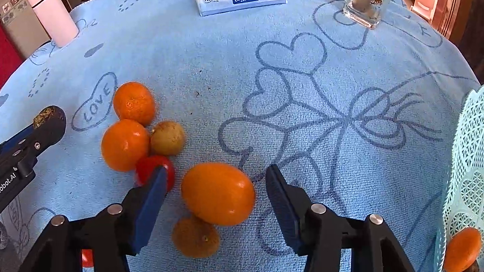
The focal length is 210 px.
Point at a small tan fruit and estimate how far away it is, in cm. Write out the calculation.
Pixel: (167, 138)
Edge pixels: (167, 156), (168, 120)
Apparent size = sqrt((168 - 167)**2 + (156 - 120)**2) = 36 px
True size ~ 2.5 cm
Distance from the camera = focal length * true size / apparent size = 210 * 2.5 / 36 = 14.6 cm
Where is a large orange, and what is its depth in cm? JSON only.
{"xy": [218, 193], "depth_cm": 10.0}
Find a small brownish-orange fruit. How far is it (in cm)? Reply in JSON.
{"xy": [195, 237], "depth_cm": 9.8}
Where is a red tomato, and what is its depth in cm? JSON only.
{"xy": [153, 171], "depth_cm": 10.4}
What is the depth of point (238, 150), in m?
0.143
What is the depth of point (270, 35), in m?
0.205
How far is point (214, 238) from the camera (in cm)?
9.9
